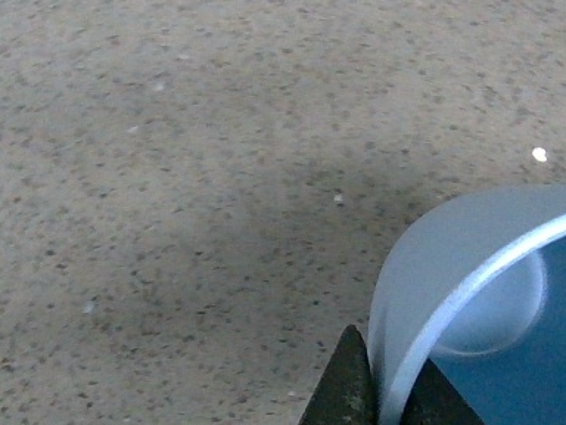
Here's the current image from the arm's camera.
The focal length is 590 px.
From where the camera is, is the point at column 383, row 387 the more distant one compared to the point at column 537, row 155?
No.

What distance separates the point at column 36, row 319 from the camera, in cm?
~21.5 cm.

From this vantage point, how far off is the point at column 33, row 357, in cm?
~21.2 cm.

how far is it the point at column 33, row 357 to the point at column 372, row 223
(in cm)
~13.4 cm.

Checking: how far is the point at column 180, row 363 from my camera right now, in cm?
~21.4 cm.

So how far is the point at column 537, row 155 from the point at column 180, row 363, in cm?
~16.2 cm.

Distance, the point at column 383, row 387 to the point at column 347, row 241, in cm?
~14.7 cm.

